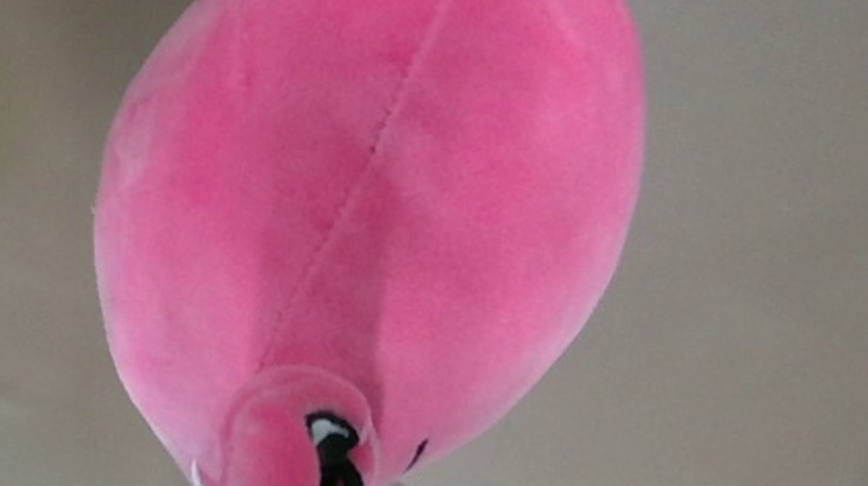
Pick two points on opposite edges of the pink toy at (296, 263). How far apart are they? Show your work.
Physical size ≈ 11.7 cm
Edges: (111, 131), (504, 411)
Apparent size = √((504 - 111)² + (411 - 131)²) = 483 px
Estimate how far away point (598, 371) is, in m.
0.661
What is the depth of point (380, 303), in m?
0.168
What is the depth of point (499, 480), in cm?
79.2
